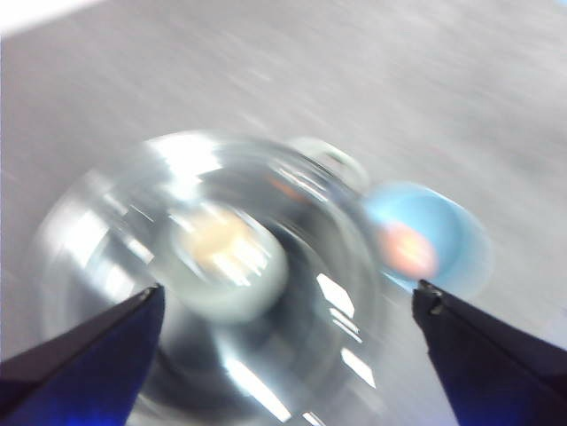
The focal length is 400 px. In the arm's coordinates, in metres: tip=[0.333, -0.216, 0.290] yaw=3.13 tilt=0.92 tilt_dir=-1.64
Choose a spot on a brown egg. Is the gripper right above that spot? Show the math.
Brown egg: at (408, 253)
Going straight down, the gripper lands at: (267, 404)
Offset right in the image ≈ 0.141 m
Offset up in the image ≈ 0.139 m
Image right, in the arm's axes = (cos(yaw), sin(yaw)) = (cos(3.13), sin(3.13)) = (-1.000, 0.012)
Image up, in the arm's axes = (-sin(yaw), cos(yaw)) = (-0.012, -1.000)
Move = offset right × image right + offset up × image up = 0.141 × (-1.000, 0.012) + 0.139 × (-0.012, -1.000) = (-0.143, -0.137) m
Target = tip + move = (0.333, -0.216) + (-0.143, -0.137) = (0.190, -0.353) m
Distance to move = √((-0.143)² + (-0.137)²) = 0.198 m
Lined up (within 0.02 m)? 0.198 ≥ 0.02, so no
